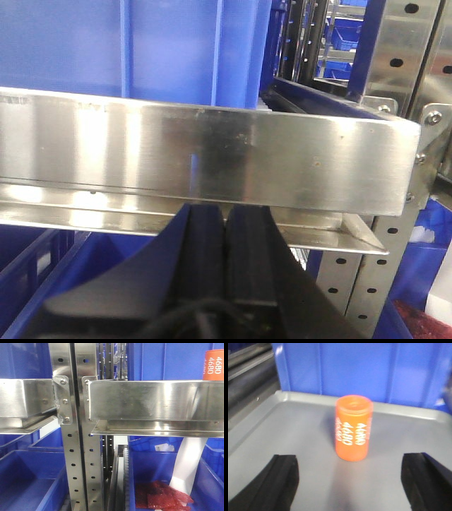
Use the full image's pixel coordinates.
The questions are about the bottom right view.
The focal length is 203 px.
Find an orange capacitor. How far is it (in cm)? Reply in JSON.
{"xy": [354, 428], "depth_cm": 24.9}
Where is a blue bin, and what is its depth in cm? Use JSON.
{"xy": [372, 360], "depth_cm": 36.5}
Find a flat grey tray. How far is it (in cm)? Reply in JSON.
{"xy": [290, 422], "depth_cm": 35.4}
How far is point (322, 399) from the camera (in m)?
0.40
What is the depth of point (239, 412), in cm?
36.2
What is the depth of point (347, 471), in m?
0.27
